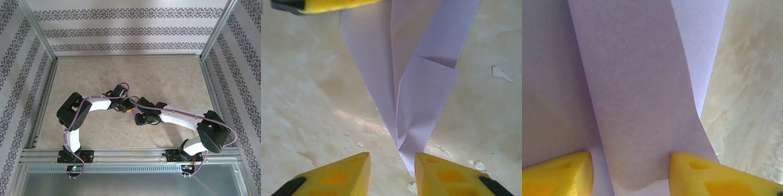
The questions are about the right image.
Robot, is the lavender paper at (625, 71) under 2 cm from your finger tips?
Nope.
